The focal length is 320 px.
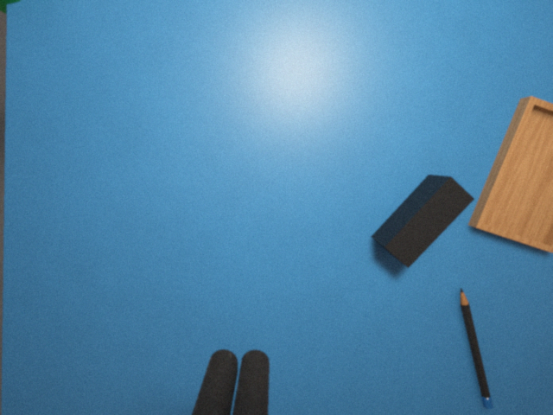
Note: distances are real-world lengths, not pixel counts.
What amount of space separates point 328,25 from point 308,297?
0.256 m

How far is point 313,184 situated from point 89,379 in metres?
0.304

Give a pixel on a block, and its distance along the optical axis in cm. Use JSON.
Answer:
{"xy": [422, 218], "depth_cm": 27.4}

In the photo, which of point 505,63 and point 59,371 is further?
point 59,371

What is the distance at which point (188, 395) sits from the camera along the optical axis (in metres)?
0.336

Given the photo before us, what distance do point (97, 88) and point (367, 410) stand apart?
0.417 m

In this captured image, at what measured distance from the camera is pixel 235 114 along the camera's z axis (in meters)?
0.296

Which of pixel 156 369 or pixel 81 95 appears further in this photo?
pixel 156 369

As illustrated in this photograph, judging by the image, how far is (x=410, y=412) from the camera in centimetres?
34.3

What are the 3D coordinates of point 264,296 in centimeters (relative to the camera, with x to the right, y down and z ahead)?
(-1.2, 8.9, 32.2)

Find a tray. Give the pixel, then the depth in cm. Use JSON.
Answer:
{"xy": [522, 180], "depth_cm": 30.7}

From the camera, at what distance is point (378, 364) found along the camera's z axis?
0.335m

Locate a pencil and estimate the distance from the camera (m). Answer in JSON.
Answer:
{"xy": [475, 351], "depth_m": 0.325}

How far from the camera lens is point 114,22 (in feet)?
0.929

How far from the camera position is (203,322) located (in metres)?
0.325

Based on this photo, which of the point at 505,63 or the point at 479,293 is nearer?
the point at 505,63

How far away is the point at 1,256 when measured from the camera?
114.2 cm

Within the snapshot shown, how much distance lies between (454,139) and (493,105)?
0.046 meters

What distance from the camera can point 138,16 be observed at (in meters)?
0.283

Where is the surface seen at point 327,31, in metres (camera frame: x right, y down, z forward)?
(0.046, -0.157, 0.287)
